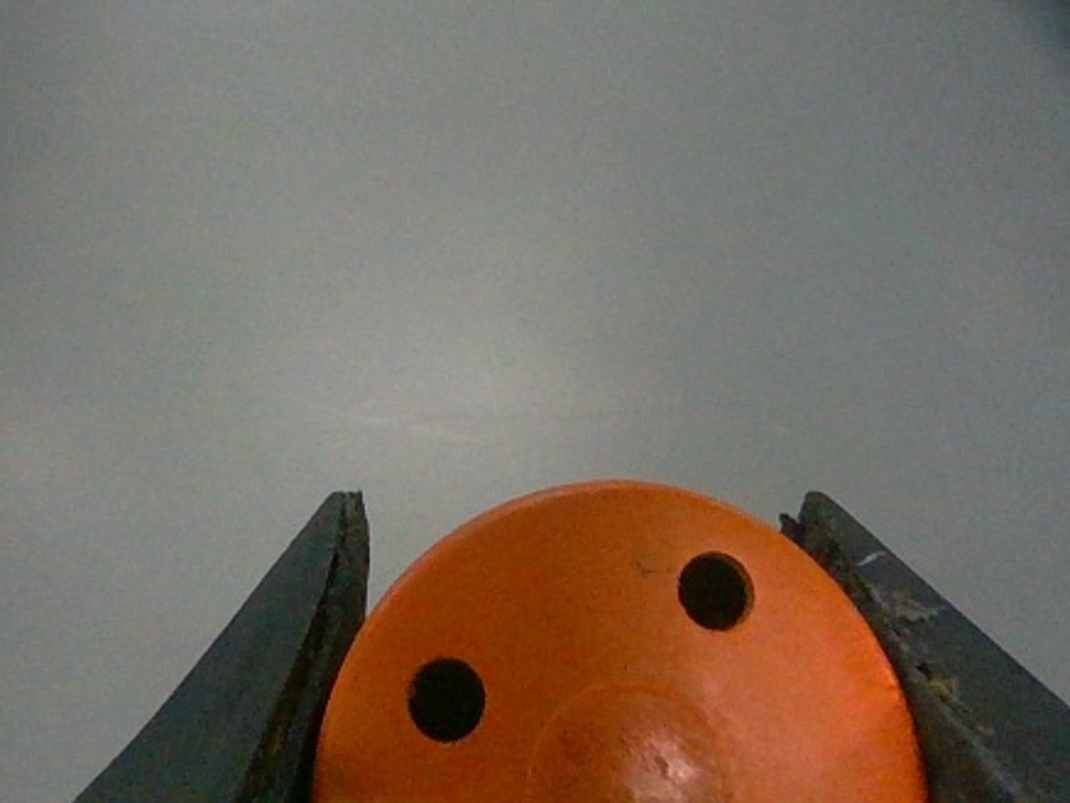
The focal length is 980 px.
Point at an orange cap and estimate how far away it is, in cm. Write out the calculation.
Position in the image: (623, 706)
Endpoints: (339, 679), (894, 679)
Apparent size = 894 - 339 = 555 px
Real size ≈ 4.4 cm
Distance = focal length × real size / apparent size = 980 × 4.4 / 555 = 7.8 cm
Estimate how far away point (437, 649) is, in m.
0.075
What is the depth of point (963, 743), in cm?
7.2
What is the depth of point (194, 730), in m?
0.064
